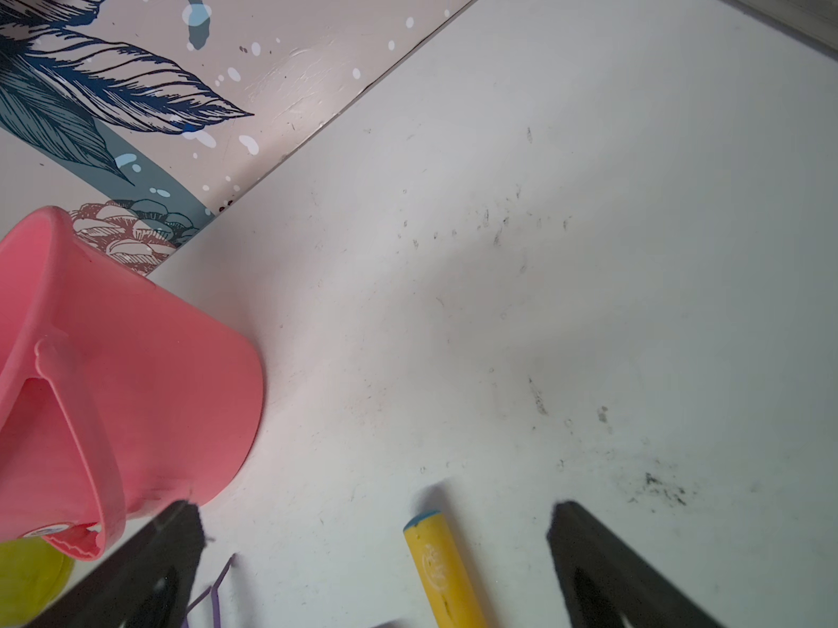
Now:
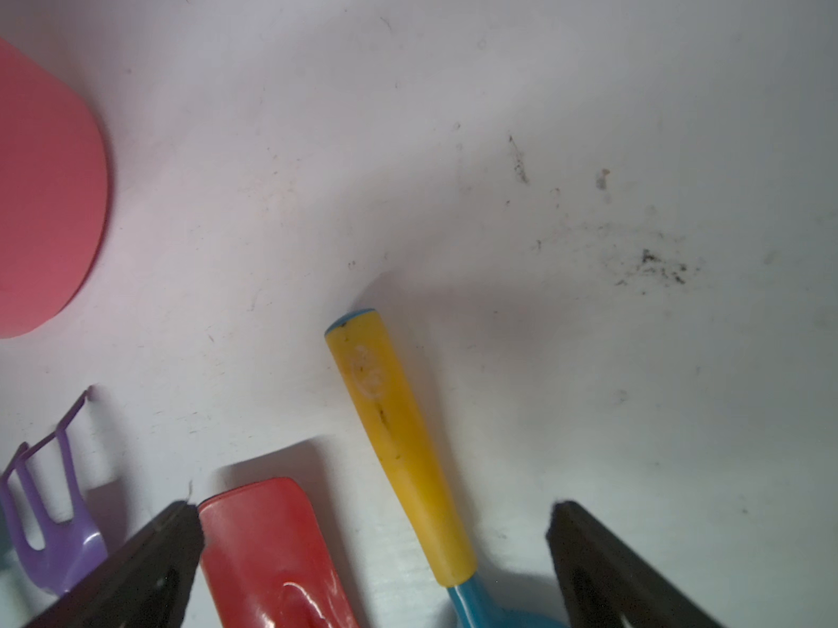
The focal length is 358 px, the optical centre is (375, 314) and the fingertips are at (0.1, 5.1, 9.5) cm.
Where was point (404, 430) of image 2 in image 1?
[465, 620]
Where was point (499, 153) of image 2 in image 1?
[523, 390]
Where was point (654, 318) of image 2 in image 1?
[665, 536]
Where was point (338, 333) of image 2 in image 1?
[413, 532]
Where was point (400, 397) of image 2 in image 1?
[461, 590]
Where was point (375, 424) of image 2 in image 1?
[442, 613]
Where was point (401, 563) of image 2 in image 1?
out of view
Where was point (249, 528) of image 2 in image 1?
out of view
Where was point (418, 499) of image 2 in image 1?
out of view
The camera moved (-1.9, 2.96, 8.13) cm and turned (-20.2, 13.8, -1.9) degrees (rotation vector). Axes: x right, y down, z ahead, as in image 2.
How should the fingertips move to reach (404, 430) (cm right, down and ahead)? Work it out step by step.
In image 1: (465, 620)
Lens distortion: small
Without the rotation = (465, 620) rotated by (20.2, -13.8, 1.9) degrees = (362, 443)
Shift in x = 362 − 404 = -42 px
Pixels from centre = 362 − 375 = -13 px
Depth = (focal length × move right − pixels from centre × move ahead) ÷ shift = (358 × (-1.9) − (-13) × 8.13) ÷ (-42) = (-680.2 − (-105.69)) ÷ (-42) = -574.51 ÷ (-42) = 13.7 cm
Right of the camera ≈ 1.1 cm
Down from the camera ≈ 4.1 cm
Offset = (right, down, depth) − fingertips = (1.1, 4.1, 13.7) − (0.1, 5.1, 9.5) = (1.0, -1.0, 4.2) cm
Between the fingers? no
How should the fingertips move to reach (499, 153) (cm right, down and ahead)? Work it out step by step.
In image 1: (523, 390)
Lens distortion: small, but non-square pixels can throw off triangulation
Estimated depth ≈ 15.6 cm
Right of the camera ≈ 5.4 cm
Down from the camera ≈ -6.5 cm
Offset = (right, down, depth) − fingertips = (5.4, -6.5, 15.6) − (0.1, 5.1, 9.5) = (5.3, -11.6, 6.1) cm
Between the fingers? no
